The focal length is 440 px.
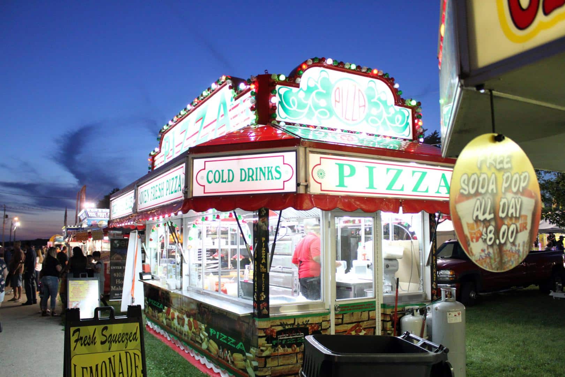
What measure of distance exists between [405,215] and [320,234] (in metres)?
2.21

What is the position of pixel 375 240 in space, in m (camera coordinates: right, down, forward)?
(1.48, 0.83, 7.00)

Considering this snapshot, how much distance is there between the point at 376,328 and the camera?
6.85 metres

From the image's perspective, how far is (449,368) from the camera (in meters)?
3.32

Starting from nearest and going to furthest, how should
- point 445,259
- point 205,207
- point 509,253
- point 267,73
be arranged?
point 509,253 < point 205,207 < point 267,73 < point 445,259

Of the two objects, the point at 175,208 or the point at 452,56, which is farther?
the point at 175,208

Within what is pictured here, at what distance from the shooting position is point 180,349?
8.34 m

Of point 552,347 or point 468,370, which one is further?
point 552,347

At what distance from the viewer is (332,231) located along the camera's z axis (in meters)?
6.60

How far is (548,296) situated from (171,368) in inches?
512

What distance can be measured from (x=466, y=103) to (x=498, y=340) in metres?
8.14

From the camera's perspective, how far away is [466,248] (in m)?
2.18

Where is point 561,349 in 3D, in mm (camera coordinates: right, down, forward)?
(5101, 2944, 7988)

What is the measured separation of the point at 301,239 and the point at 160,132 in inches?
274

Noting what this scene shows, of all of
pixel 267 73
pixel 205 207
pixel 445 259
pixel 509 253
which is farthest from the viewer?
pixel 445 259

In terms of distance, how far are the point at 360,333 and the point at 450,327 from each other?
132 centimetres

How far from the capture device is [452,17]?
213cm

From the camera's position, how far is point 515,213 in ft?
7.14

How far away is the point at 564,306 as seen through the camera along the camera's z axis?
12477 millimetres

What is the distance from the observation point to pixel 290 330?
598 centimetres

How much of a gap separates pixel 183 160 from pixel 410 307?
4195 mm

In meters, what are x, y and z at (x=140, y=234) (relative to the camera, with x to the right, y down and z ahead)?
(-4.75, 1.52, 14.59)

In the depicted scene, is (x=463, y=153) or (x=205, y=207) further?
(x=205, y=207)
